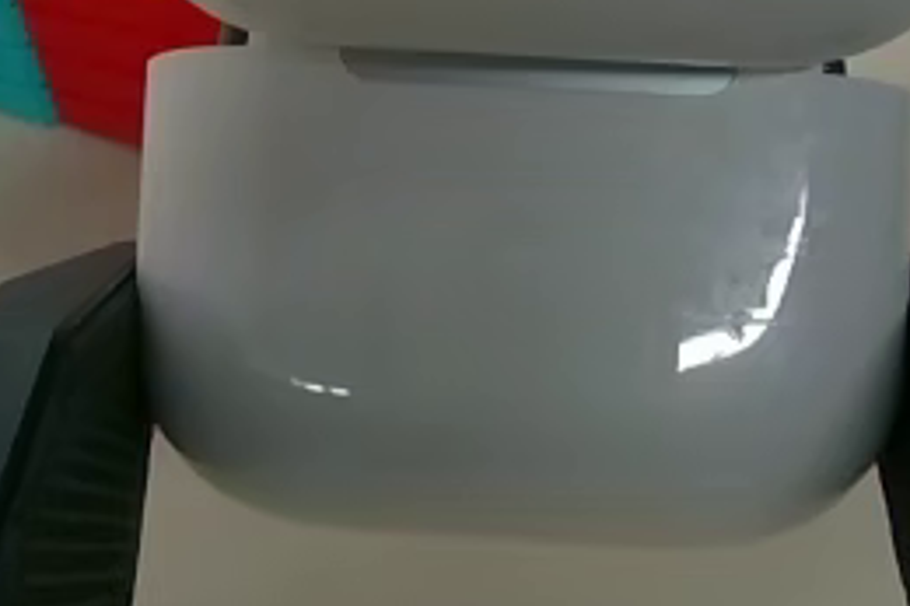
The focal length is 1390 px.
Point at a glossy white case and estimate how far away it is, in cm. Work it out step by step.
Position in the image: (575, 303)
Edge pixels: (141, 274), (899, 317)
Size in the image = √((899 - 141)² + (317 - 274)²) = 759 px
True size ≈ 5.0 cm
Distance = focal length × true size / size in the image = 1390 × 5.0 / 759 = 9.2 cm
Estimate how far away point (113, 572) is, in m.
0.083
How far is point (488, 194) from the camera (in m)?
0.087
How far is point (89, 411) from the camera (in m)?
0.080
